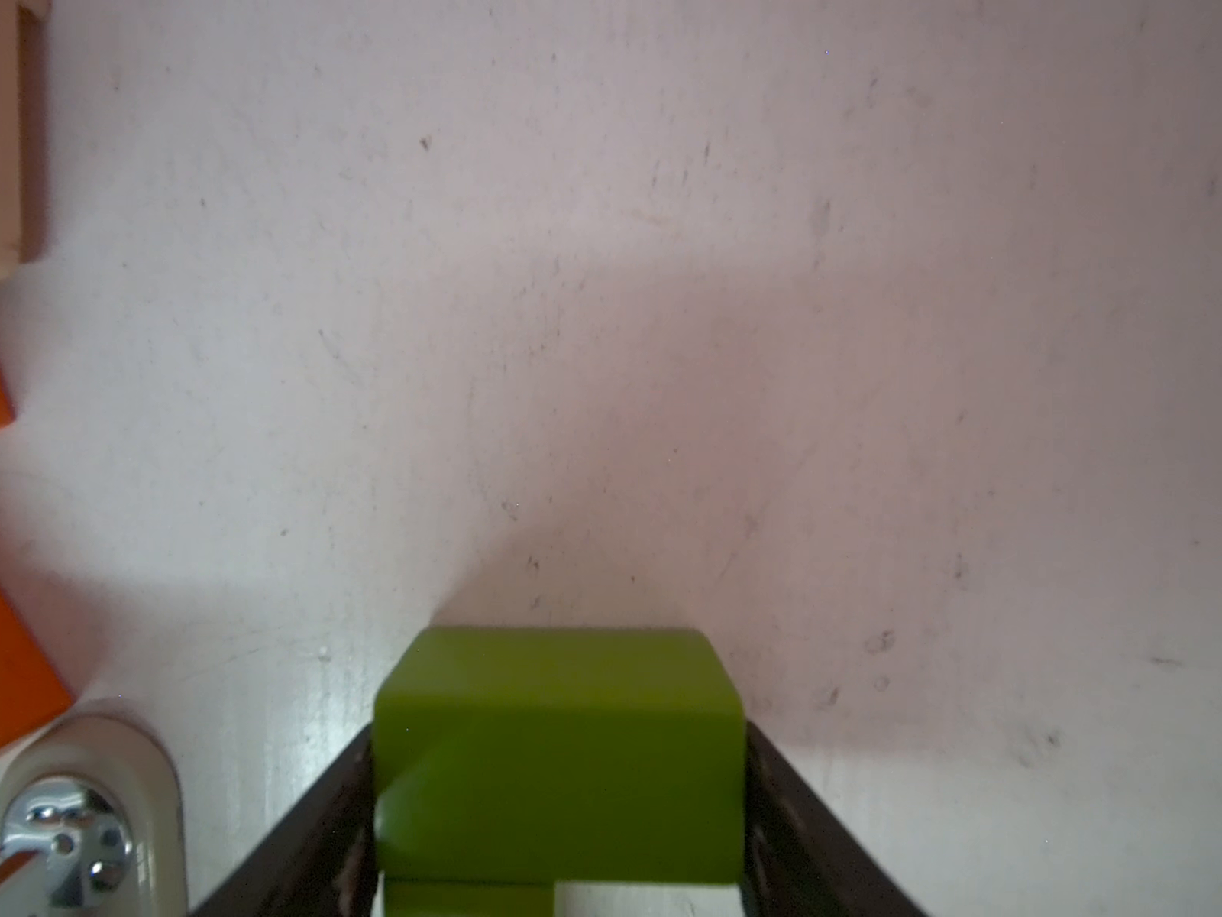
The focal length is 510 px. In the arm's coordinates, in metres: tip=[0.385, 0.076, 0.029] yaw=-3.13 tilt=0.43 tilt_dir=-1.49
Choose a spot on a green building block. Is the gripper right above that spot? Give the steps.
Green building block: at (560, 746)
Where the gripper would land: (569, 750)
Offset right in the image ≈ -0.002 m
Offset up in the image ≈ 0.008 m
Image right, in the arm's axes = (cos(yaw), sin(yaw)) = (cos(-3.13), sin(-3.13)) = (-1.000, -0.012)
Image up, in the arm's axes = (-sin(yaw), cos(yaw)) = (0.012, -1.000)
Move = offset right × image right + offset up × image up = -0.002 × (-1.000, -0.012) + 0.008 × (0.012, -1.000) = (0.002, -0.008) m
Goal = tip + move = (0.385, 0.076) + (0.002, -0.008) = (0.387, 0.068) m
Distance to move = √(0.002² + (-0.008)²) = 0.008 m
Lined up (within 0.02 m)? 0.008 < 0.02, so yes
